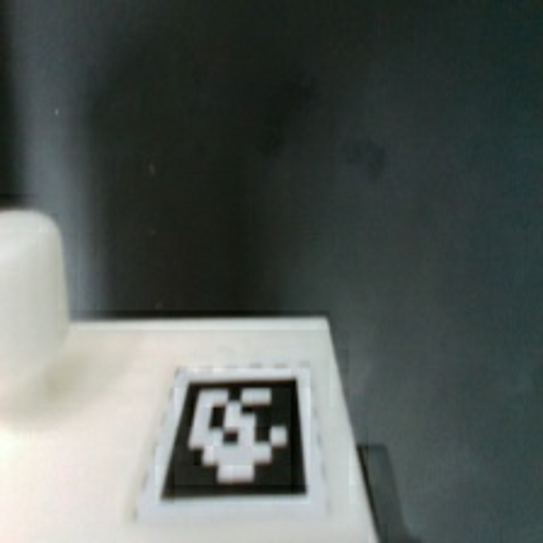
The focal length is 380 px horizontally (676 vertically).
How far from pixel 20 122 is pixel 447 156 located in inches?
5.56

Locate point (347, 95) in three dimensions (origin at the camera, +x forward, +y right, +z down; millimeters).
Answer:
(125, 24, -31)

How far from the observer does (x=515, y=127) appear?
0.127 m

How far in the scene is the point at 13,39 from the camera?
12.2 cm

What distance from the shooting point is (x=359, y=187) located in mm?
130

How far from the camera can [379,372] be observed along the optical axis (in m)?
0.142

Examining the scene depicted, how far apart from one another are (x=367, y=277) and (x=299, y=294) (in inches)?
0.95

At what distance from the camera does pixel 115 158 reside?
0.421ft

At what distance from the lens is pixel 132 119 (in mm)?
126

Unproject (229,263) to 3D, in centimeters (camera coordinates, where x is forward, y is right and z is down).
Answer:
(13.4, -1.6, -0.1)

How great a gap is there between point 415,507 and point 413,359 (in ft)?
0.118

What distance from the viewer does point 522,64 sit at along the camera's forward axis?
4.86 inches

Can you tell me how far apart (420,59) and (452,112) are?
0.015 metres

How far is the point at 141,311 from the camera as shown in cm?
13.7

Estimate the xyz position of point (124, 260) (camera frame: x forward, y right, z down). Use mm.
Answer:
(134, -53, -1)

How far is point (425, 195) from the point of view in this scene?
0.428 ft

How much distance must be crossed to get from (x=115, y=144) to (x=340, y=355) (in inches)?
3.48

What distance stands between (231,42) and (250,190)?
0.027 metres
